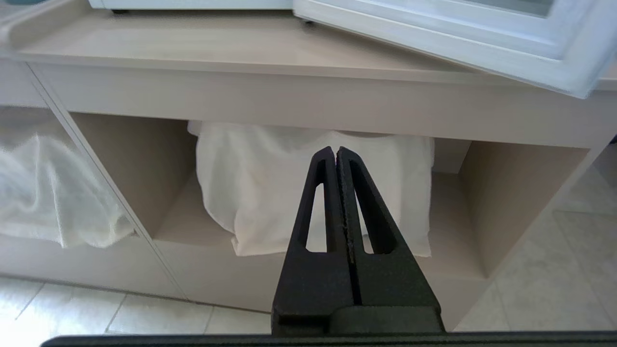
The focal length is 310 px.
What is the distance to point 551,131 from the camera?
42.8cm

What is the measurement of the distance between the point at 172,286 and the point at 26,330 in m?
0.532

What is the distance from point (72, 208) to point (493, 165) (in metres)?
1.042

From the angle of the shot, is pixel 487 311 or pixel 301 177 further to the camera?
pixel 487 311

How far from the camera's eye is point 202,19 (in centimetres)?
52.1

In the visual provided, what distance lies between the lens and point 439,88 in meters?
0.402

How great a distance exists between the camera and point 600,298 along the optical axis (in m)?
1.099

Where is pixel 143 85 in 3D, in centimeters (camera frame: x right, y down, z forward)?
(-24.6, -12.8, 46.4)

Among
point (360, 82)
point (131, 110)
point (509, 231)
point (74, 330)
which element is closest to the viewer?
point (360, 82)

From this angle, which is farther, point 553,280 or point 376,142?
point 553,280

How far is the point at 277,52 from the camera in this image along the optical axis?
43.1 centimetres

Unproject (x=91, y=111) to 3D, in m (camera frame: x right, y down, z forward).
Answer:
(-0.366, -0.101, 0.524)

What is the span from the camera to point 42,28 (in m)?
0.480

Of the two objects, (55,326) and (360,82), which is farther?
(55,326)

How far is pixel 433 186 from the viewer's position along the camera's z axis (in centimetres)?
91.0

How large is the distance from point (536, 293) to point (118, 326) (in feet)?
4.678

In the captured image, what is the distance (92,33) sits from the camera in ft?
1.596

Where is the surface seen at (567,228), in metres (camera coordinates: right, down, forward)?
(1.027, 0.224, 1.268)

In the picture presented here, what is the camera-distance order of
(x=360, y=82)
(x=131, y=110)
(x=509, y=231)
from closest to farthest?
(x=360, y=82) → (x=131, y=110) → (x=509, y=231)

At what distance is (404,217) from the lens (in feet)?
2.340

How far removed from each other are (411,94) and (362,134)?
189 millimetres

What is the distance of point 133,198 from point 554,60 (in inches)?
30.57

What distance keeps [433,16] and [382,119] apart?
0.475 feet
